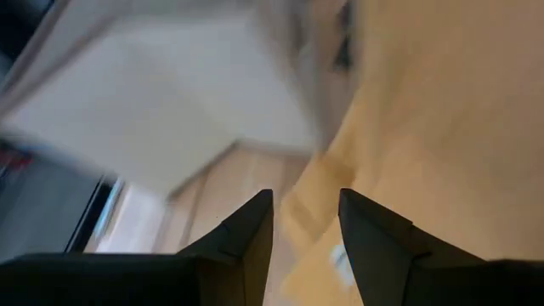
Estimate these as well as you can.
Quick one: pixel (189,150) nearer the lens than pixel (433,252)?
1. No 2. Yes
1. No
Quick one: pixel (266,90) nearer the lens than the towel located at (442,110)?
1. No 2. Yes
2. Yes
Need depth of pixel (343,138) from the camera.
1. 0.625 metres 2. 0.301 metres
2. 0.301 metres
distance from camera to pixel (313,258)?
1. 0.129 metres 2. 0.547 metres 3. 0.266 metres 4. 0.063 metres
3. 0.266 metres
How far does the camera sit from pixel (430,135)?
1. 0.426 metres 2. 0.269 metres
2. 0.269 metres
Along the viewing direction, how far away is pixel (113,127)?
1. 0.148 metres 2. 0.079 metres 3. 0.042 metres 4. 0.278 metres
4. 0.278 metres
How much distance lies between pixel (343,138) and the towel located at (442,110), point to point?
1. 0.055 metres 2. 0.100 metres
2. 0.100 metres
